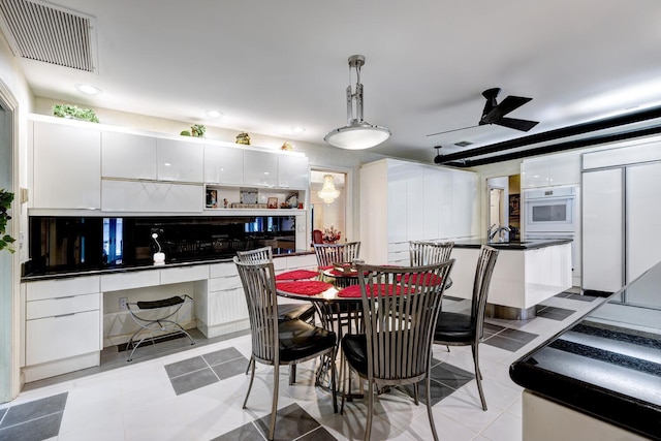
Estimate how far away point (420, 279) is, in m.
1.671
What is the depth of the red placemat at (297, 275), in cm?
261.3
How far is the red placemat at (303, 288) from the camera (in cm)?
212.7
